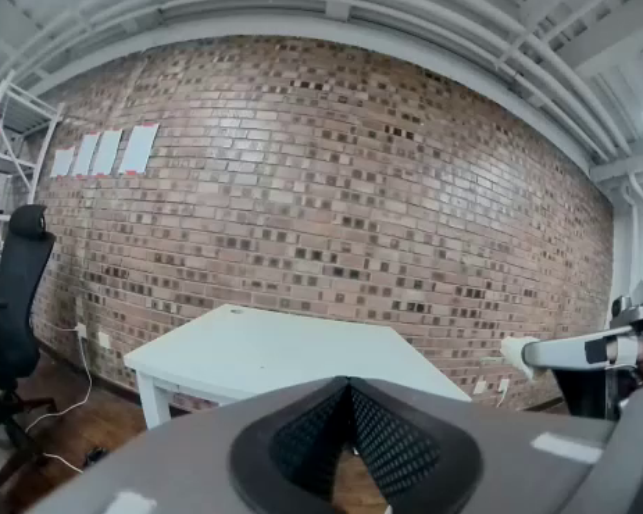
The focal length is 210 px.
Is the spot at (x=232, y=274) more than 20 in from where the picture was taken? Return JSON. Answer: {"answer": true}
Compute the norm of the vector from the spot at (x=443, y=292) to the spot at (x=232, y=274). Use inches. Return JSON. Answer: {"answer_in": 42.2}
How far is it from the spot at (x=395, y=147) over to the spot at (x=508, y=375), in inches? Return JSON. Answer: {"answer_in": 66.3}
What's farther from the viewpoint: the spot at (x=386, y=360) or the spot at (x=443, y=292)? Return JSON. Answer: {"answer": "spot at (x=443, y=292)"}
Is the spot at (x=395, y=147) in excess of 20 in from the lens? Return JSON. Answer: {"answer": true}
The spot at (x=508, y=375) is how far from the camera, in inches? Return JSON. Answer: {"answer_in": 38.9}
